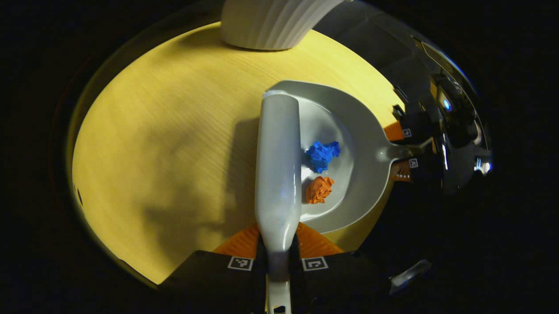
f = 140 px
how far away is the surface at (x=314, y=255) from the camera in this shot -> Its depth is about 0.075 meters.
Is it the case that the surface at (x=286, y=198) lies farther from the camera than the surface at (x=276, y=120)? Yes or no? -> no
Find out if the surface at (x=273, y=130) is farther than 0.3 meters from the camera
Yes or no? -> no
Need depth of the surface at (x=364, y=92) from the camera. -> The surface at (x=364, y=92) sits about 0.249 meters away.
